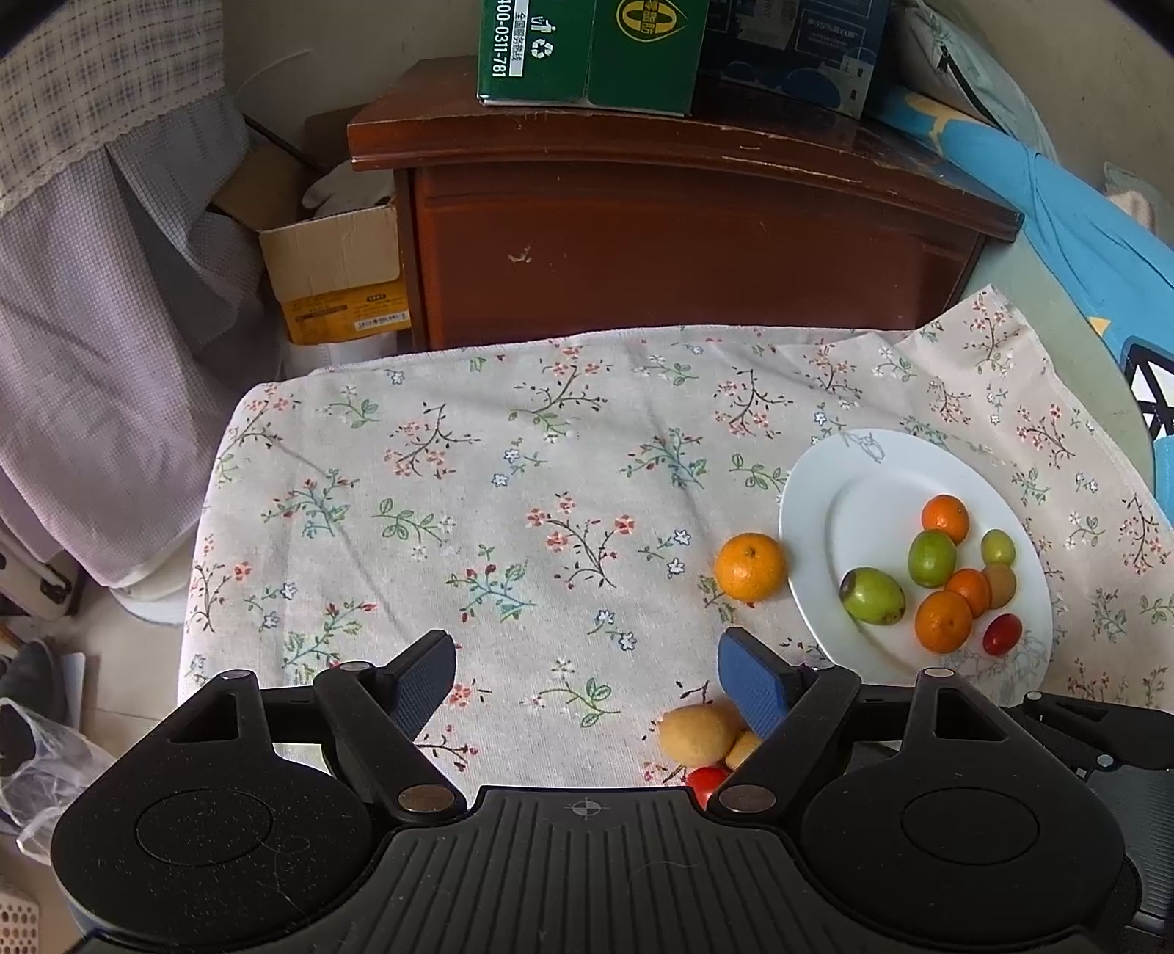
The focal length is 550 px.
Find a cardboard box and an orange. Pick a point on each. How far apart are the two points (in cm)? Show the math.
Cardboard box: pixel (617, 54), depth ≈ 20.7 cm
Orange: pixel (752, 561), depth ≈ 24.6 cm
Offset in the image plane ≈ 26.2 cm
Depth offset = 24.6 - 20.7 = 3.9 cm
Total distance = √(offset in the image plane² + depth offset²) = √(26.2² + 3.9²) = 26.5 cm
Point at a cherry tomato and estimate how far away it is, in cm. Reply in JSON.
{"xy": [1000, 637], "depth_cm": 23.6}
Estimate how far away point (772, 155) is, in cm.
25.8
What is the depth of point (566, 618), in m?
0.249
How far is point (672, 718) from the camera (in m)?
0.208
